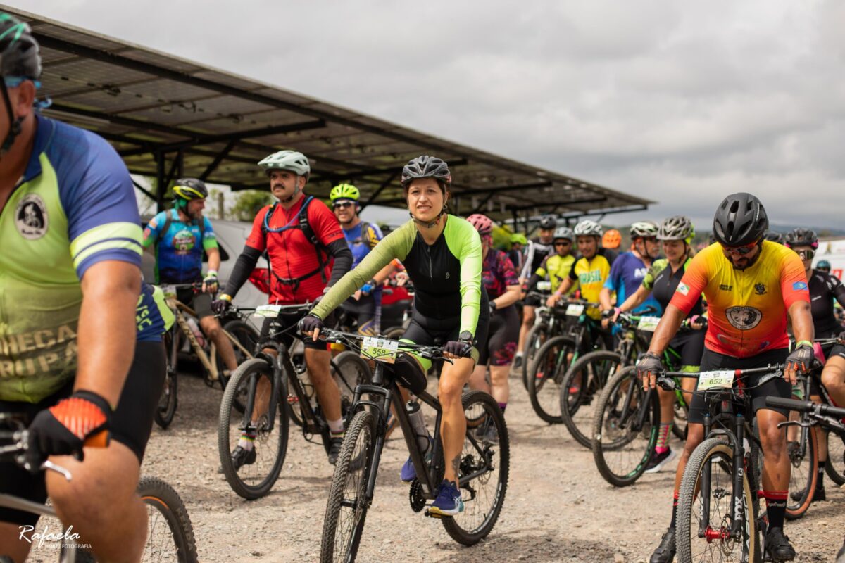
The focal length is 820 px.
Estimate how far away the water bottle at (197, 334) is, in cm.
853.1
